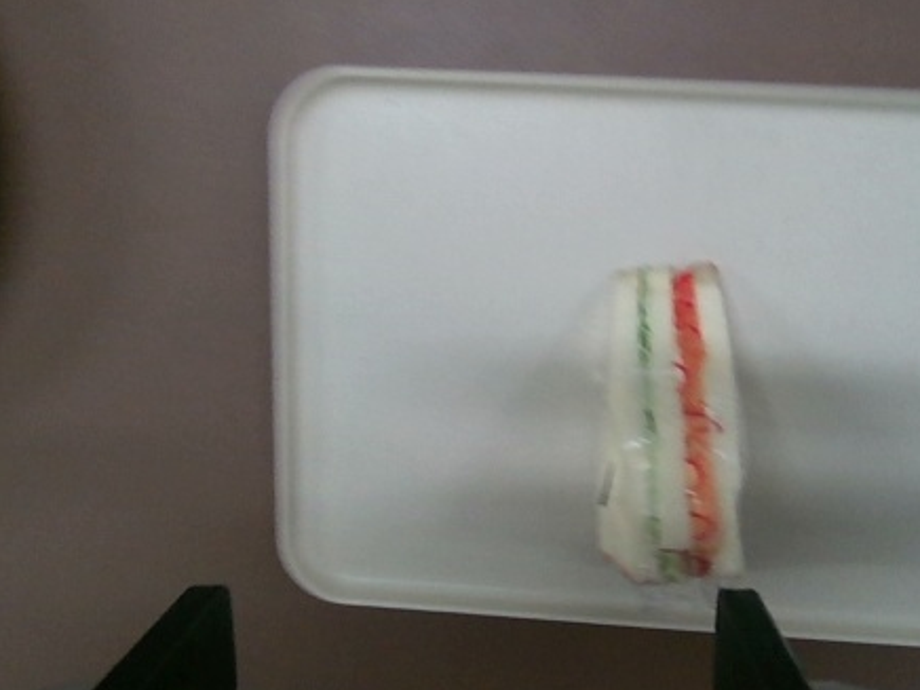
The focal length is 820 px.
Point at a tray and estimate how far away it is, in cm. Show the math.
Pixel: (433, 285)
Endpoints: (671, 626), (695, 82)
Apparent span = √((695 − 671)² + (626 − 82)²) = 545 px
Real span ≈ 26.7 cm
Distance = focal length × real span / apparent span = 820 × 26.7 / 545 = 40.2 cm
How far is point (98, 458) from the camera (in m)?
0.424
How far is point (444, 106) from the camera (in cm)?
37.7
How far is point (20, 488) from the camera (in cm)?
43.0
